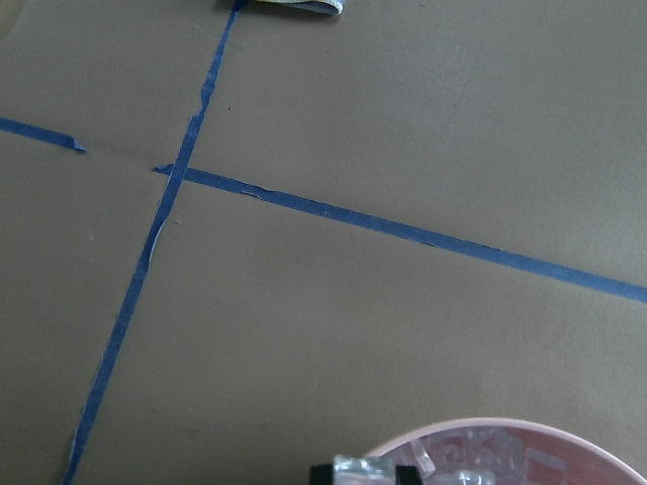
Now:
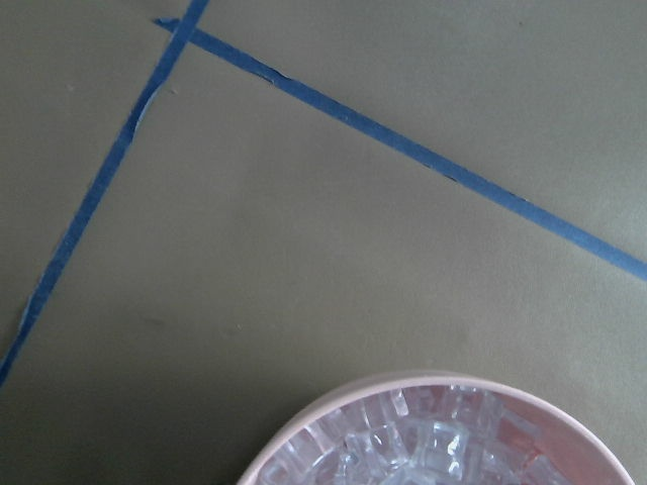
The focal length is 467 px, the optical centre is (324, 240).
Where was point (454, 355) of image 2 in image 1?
[473, 407]
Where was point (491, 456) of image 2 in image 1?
out of view
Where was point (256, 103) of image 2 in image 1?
[247, 217]
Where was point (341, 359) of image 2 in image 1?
[367, 433]
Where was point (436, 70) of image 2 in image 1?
[393, 157]
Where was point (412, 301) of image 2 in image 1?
[421, 363]
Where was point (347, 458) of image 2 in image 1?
out of view
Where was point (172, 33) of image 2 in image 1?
[169, 176]
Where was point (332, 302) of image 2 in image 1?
[347, 379]
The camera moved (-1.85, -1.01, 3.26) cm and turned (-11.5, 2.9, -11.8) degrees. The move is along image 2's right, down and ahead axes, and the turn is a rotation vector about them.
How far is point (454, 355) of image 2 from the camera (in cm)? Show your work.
Match in image 1: (473, 407)
Lens distortion: small
Without the rotation = (473, 407) rotated by (11.5, -2.9, 11.8) degrees = (415, 329)
Disparity in x = 415 - 454 = -39 px
Pixels from centre = 415 - 324 = 91 px
Depth = (focal length · move right - pixels from centre · move ahead) / disparity = (467 · (-1.85) - 91 · 3.26) / (-39) = (-863.95 - 296.66) / (-39) = -1160.61 / (-39) = 29.8 cm
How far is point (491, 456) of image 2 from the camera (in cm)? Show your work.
Match in image 1: out of view, so can't triangulate
Depth ≈ 24.6 cm
